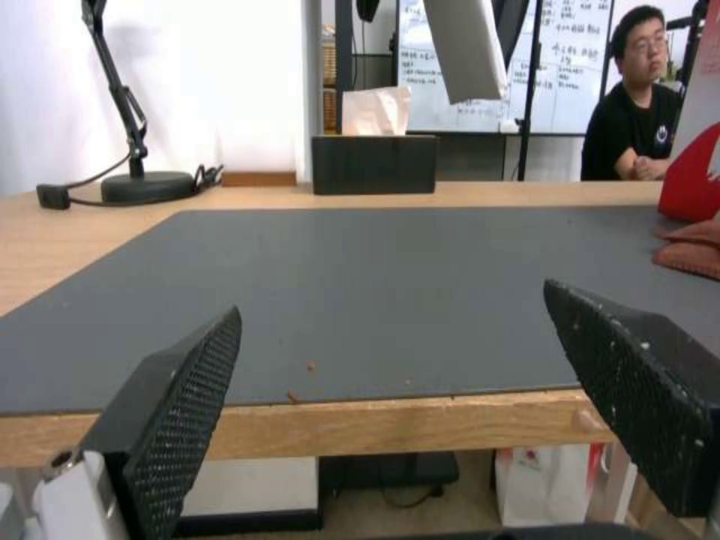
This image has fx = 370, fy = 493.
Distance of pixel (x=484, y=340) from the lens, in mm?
Approximately 254 mm.

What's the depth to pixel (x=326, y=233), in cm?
Maybe 47.0 cm.

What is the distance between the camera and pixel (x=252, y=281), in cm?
Estimated at 34.3 cm.

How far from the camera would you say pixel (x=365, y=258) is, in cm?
It's 39.1 cm away.

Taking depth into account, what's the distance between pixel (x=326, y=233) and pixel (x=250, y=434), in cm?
Estimated: 28.7 cm.

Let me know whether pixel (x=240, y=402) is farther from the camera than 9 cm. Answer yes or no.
yes

